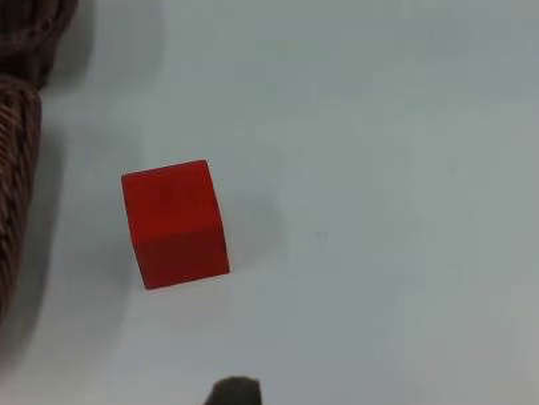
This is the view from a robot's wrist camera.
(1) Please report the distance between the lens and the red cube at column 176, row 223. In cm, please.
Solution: Close to 43.3 cm.
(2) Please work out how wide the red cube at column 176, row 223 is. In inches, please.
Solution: Around 1.9 in across.
